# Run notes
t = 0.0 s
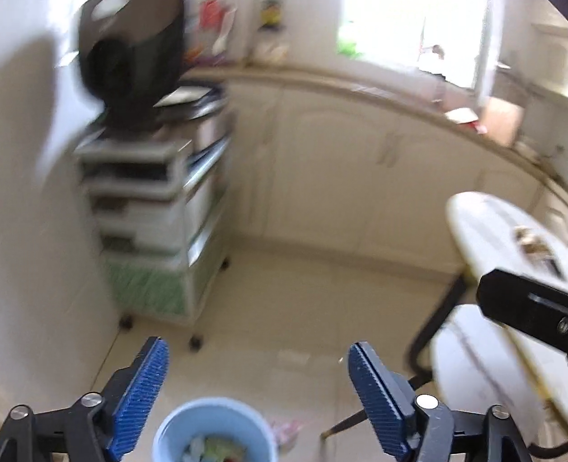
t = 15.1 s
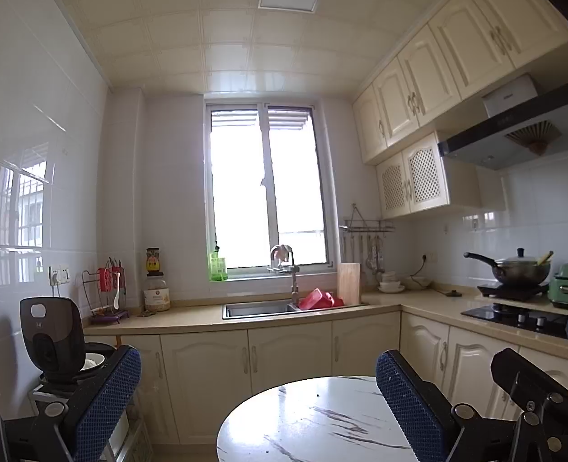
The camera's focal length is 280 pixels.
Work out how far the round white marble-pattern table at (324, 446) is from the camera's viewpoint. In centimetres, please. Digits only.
43.9
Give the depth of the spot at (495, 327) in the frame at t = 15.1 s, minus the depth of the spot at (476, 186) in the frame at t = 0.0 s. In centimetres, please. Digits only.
-18.2
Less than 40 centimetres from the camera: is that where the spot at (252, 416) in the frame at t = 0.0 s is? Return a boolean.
False
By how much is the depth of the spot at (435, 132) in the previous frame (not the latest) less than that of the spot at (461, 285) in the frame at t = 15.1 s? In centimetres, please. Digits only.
80.0
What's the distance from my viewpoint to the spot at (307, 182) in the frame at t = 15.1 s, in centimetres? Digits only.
226.7
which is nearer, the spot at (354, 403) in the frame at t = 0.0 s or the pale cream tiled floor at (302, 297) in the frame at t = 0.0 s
spot at (354, 403) in the frame at t = 0.0 s
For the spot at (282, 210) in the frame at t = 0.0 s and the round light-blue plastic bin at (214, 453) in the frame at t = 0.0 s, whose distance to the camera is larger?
spot at (282, 210) in the frame at t = 0.0 s
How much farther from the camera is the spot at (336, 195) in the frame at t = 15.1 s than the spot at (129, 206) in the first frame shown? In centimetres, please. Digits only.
152.1
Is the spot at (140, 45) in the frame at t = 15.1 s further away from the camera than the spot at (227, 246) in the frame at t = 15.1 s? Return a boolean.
False
